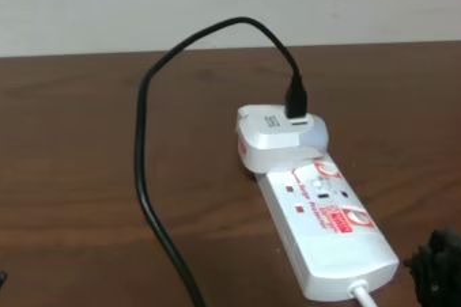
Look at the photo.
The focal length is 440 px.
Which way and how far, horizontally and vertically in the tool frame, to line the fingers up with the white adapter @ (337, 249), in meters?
0.09 right, then 0.13 down
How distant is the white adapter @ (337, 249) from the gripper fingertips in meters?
0.22
